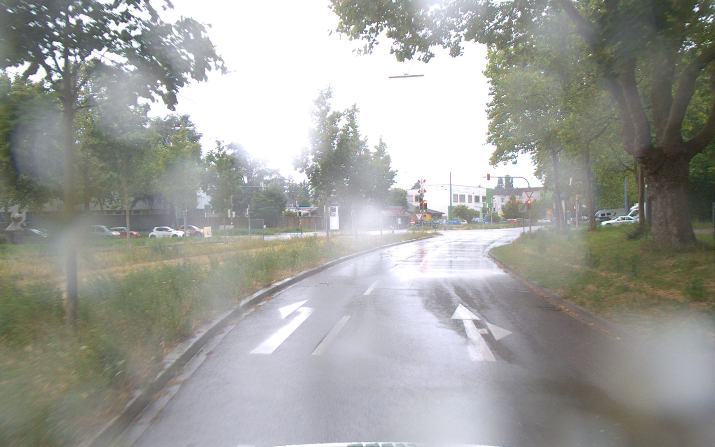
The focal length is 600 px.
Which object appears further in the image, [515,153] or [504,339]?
[515,153]

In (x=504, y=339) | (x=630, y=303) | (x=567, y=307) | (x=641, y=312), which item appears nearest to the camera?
(x=504, y=339)

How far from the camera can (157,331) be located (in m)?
6.93

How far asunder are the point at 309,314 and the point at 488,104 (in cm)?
2922

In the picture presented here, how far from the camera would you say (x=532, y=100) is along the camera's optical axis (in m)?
33.3

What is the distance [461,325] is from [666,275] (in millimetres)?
5299

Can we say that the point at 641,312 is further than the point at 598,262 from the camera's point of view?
No

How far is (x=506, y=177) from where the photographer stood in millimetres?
56418

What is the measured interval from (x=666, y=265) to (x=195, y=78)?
1113cm

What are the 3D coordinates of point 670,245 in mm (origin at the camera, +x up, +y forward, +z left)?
(-591, 14638, -7469)

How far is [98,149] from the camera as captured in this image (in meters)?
27.4

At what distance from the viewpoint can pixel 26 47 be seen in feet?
20.2

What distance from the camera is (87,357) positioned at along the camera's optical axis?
5102 mm

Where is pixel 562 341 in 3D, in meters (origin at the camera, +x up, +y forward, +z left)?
(-1.57, 8.14, -2.70)

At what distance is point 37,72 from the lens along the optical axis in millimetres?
6654

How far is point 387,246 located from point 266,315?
2606 cm

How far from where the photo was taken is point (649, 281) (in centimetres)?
1177

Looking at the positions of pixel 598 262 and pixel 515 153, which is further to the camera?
pixel 515 153

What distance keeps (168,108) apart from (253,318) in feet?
12.6

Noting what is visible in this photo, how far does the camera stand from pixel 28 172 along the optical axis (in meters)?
43.0

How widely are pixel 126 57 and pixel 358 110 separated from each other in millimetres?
26672

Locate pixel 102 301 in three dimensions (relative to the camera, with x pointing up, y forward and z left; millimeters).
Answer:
(-1127, 8679, 3772)

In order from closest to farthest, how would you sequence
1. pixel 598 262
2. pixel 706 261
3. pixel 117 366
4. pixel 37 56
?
pixel 117 366 < pixel 37 56 < pixel 706 261 < pixel 598 262
